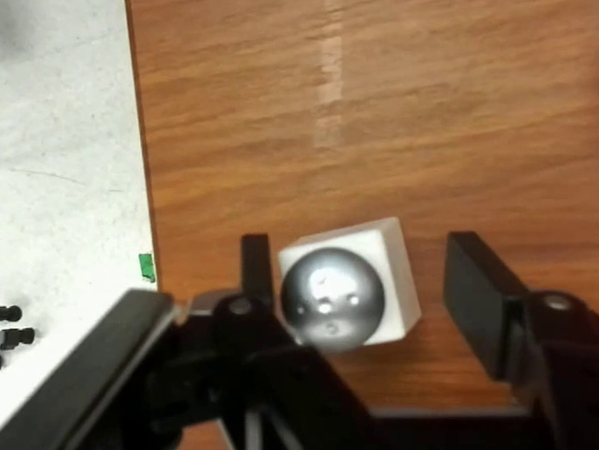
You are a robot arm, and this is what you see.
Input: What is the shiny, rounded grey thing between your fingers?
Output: A silver dome or ball
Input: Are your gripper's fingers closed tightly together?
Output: No, they are spread apart.
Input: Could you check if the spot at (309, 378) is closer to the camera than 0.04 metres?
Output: No
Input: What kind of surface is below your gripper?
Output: A brown wood-grain surface
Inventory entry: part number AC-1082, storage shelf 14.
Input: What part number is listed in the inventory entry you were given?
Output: AC-1082
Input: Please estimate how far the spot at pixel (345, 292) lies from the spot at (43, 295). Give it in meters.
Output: 1.012 metres
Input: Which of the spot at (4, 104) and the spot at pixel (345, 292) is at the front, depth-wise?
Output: The spot at pixel (345, 292)
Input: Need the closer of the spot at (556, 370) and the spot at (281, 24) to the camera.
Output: The spot at (556, 370)
